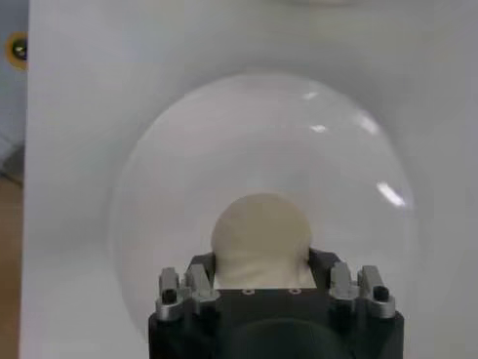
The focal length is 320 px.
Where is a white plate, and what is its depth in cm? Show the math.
Pixel: (179, 176)
Endpoints: (111, 208), (409, 188)
Size in pixels = √((409 − 111)² + (208 − 188)²) = 299 px
Actual size ≈ 30.4 cm
Distance from the camera = focal length × actual size / size in pixels = 320 × 30.4 / 299 = 32.5 cm
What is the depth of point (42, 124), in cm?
29.3
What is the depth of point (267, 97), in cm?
31.7
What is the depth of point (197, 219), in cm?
31.8
